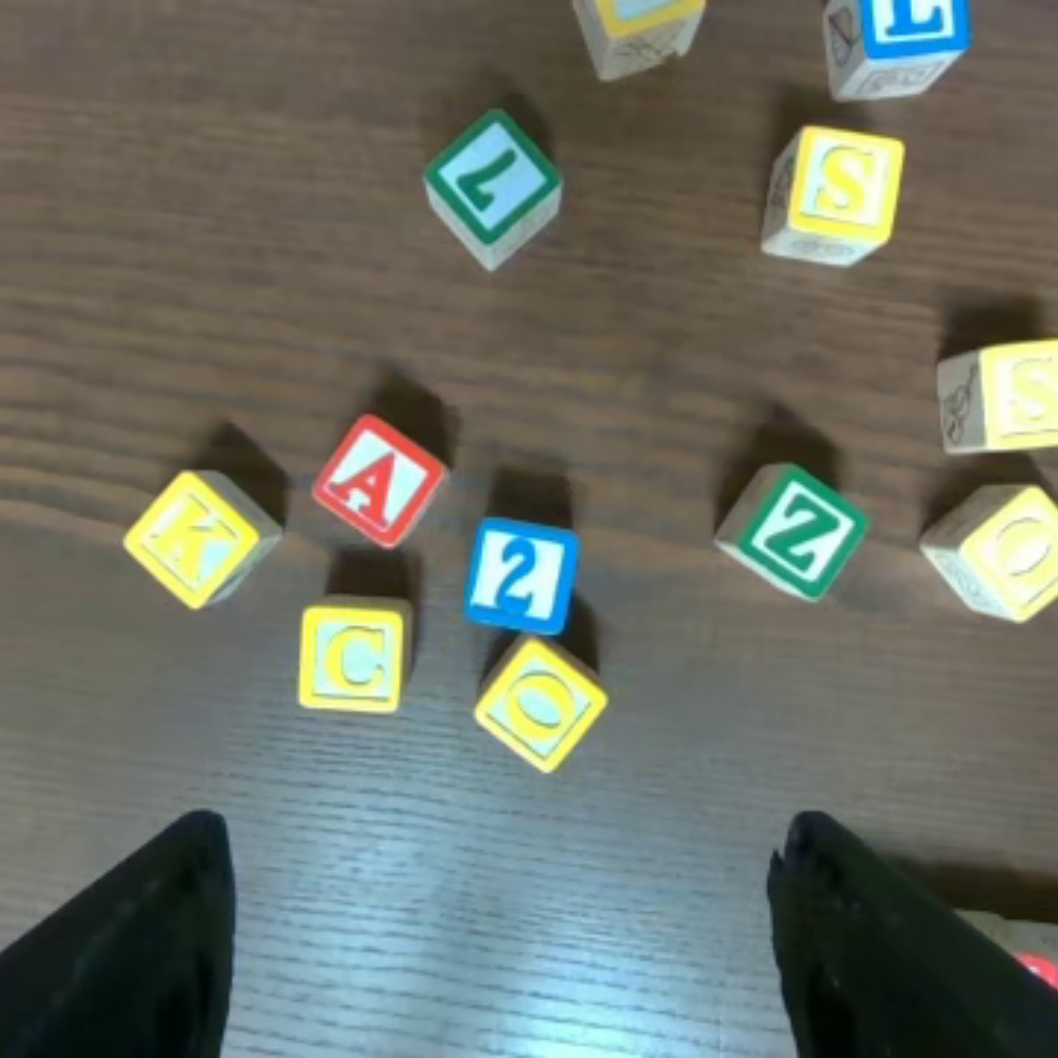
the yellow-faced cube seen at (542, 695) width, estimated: 31 mm
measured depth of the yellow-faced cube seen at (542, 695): 279 mm
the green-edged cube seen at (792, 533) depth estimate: 276 mm
